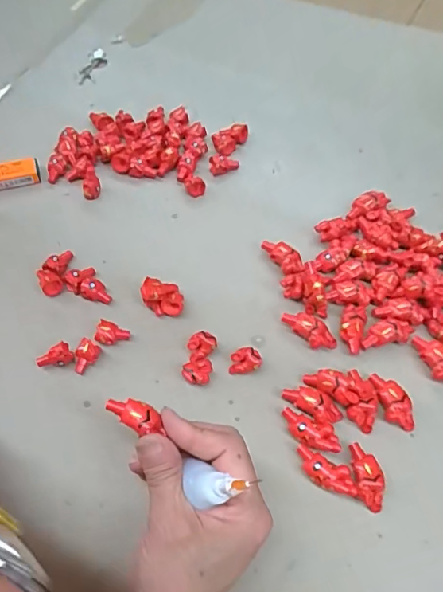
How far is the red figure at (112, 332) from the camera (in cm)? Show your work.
Edge pixels: (97, 323), (129, 340)
Physical size ≈ 2.6 cm
Size in pixels = √((129 - 97)² + (340 - 323)²) = 36 px
Focal length ≈ 490 px
Depth = focal length · physical size / size in pixels = 490 · 2.6 / 36 = 35.4 cm
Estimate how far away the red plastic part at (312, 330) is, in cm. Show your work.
Edge pixels: (289, 313), (331, 349)
Physical size ≈ 4.0 cm
Size in pixels = √((331 - 289)² + (349 - 313)²) = 55 px
Depth = focal length · physical size / size in pixels = 490 · 4.0 / 55 = 35.6 cm
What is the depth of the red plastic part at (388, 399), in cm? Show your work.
Edge pixels: (369, 375), (411, 431)
Physical size ≈ 4.8 cm
Size in pixels = √((411 - 369)² + (431 - 375)²) = 70 px
Depth = focal length · physical size / size in pixels = 490 · 4.8 / 70 = 33.6 cm
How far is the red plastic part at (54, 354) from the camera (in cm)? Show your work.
Edge pixels: (37, 365), (69, 347)
Physical size ≈ 2.8 cm
Size in pixels = √((69 - 37)² + (365 - 347)²) = 37 px
Depth = focal length · physical size / size in pixels = 490 · 2.8 / 37 = 37.1 cm
